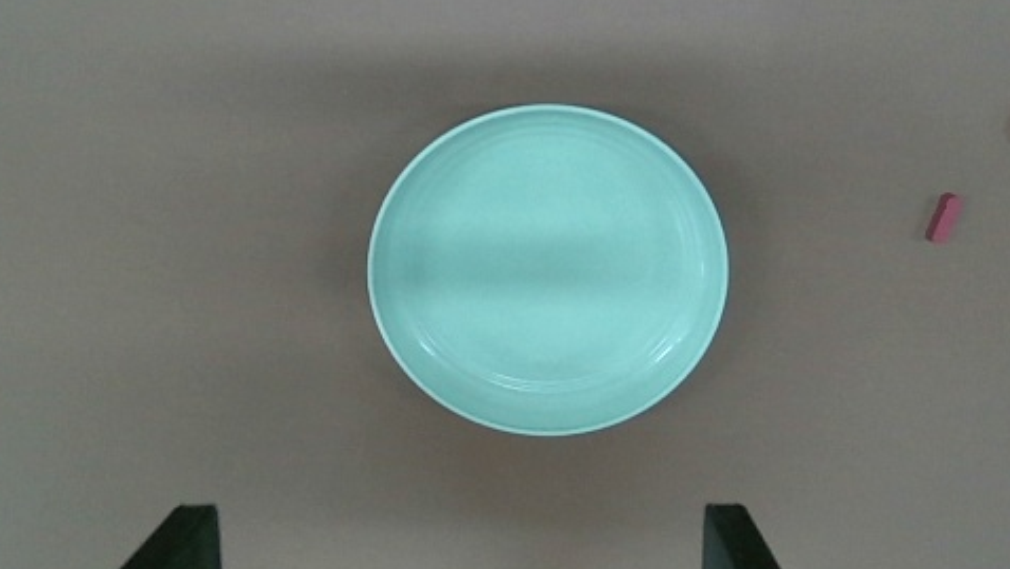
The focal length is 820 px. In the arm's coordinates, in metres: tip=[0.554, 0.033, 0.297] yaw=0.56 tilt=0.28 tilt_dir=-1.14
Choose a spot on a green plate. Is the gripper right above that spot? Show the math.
Green plate: pixel (546, 269)
Spot straight below the gripper: (513, 132)
Offset right in the picture ≈ 0.016 m
Offset up in the picture ≈ -0.081 m
Picture right, in the arm's axes = (cos(yaw), sin(yaw)) = (cos(0.56), sin(0.56)) = (0.847, 0.531)
Picture up, in the arm's axes = (-sin(yaw), cos(yaw)) = (-0.531, 0.847)
Move = offset right × picture right + offset up × picture up = 0.016 × (0.847, 0.531) + (-0.081) × (-0.531, 0.847) = (0.057, -0.060) m
Goal = tip + move = (0.554, 0.033) + (0.057, -0.060) = (0.611, -0.027) m
Length of the move = √(0.057² + (-0.060)²) = 0.083 m
Lined up (within 0.02 m)? 0.083 ≥ 0.02, so no
